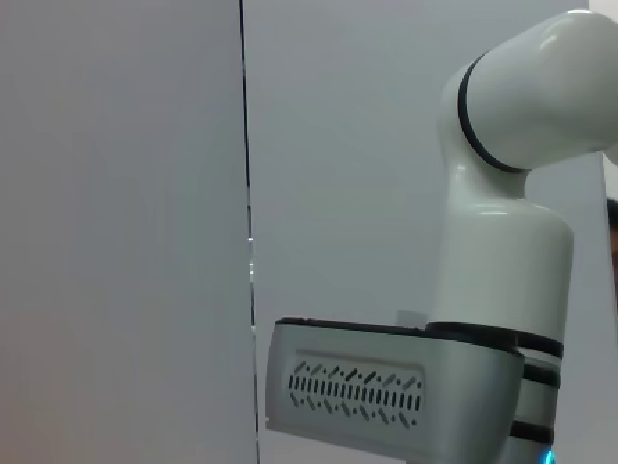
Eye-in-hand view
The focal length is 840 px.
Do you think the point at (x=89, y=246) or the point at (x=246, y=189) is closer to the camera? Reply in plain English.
The closer one is the point at (x=89, y=246).
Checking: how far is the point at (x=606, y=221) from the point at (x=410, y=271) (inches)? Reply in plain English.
approx 8.2 in
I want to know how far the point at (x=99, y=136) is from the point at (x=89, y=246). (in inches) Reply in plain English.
Looks like 4.3 in.
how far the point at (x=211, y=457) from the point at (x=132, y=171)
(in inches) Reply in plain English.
It's about 12.4 in.
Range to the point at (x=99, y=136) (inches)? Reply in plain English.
Its depth is about 31.8 in.
